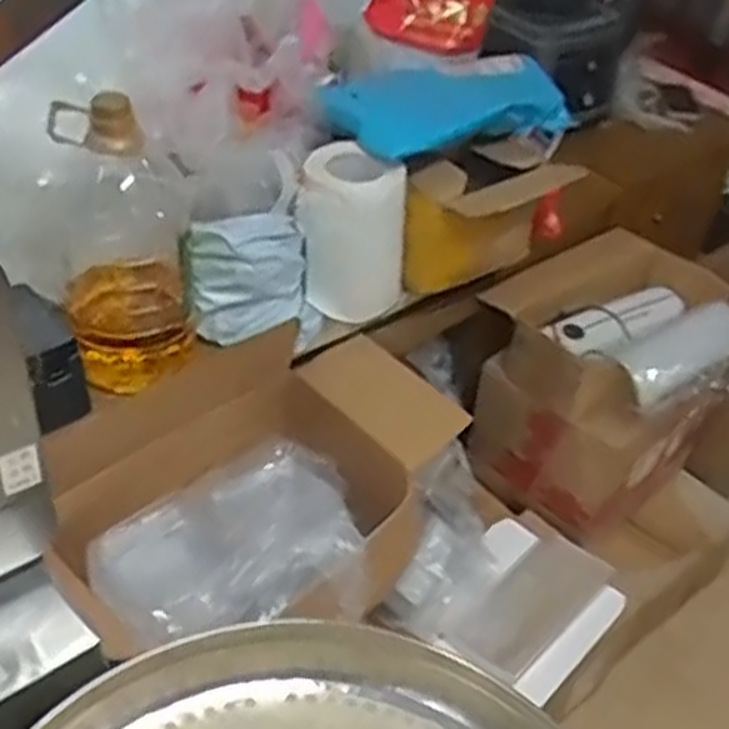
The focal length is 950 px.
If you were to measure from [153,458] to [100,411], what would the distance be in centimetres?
9.2

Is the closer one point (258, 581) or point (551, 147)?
point (258, 581)

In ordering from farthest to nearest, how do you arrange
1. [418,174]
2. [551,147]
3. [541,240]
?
[551,147], [541,240], [418,174]

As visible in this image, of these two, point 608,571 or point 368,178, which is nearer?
point 368,178

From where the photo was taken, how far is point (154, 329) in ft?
3.88

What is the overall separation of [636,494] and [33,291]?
0.99 m

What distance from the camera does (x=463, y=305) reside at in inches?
58.86

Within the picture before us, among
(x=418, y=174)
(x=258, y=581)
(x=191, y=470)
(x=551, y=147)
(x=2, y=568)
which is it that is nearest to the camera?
(x=2, y=568)

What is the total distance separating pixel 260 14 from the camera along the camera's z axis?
138.5 centimetres

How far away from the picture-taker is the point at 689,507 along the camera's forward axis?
1681 mm

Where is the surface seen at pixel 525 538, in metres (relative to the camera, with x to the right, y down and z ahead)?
(0.261, 0.283, 1.541)

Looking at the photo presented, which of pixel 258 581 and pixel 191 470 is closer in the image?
pixel 258 581

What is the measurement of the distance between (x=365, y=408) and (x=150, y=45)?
1.908 feet

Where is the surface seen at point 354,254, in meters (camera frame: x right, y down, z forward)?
(-0.013, -0.145, 1.257)

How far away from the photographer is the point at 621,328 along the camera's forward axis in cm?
152.5

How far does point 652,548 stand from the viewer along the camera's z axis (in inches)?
64.48

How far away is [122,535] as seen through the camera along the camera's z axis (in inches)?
42.80

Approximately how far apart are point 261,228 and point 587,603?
783 mm

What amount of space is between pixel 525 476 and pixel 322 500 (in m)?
0.58

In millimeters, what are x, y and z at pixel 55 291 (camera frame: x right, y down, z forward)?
(-362, -86, 1110)

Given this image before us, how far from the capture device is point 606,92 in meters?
1.71

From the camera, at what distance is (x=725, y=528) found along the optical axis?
1694mm

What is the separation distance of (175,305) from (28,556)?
46.4cm
